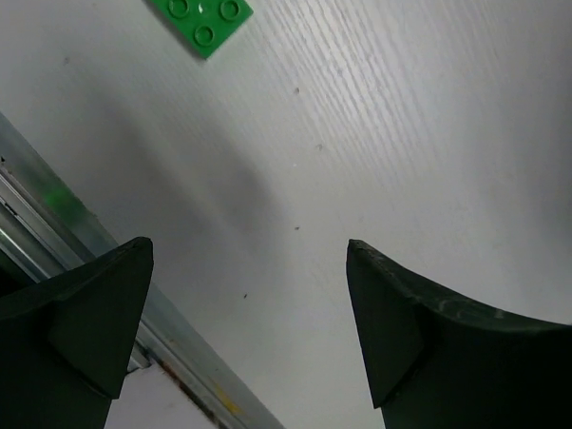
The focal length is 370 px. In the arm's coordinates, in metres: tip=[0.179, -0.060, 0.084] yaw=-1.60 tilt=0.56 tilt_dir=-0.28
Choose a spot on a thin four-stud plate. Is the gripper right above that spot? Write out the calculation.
Thin four-stud plate: pixel (208, 9)
Spot straight below the gripper: (233, 190)
Gap right in the image ≈ -0.010 m
Gap up in the image ≈ 0.094 m
Image right, in the arm's axes = (cos(yaw), sin(yaw)) = (cos(-1.60), sin(-1.60)) = (-0.029, -1.000)
Image up, in the arm's axes = (-sin(yaw), cos(yaw)) = (1.000, -0.029)
Move = gap right * image right + gap up * image up = -0.010 * (-0.029, -1.000) + 0.094 * (1.000, -0.029) = (0.094, 0.007) m
Goal = tip + move = (0.179, -0.060) + (0.094, 0.007) = (0.273, -0.053) m
Length of the move = sqrt(0.094^2 + 0.007^2) = 0.094 m
Lined up (within 0.02 m)? 0.094 >= 0.02, so no
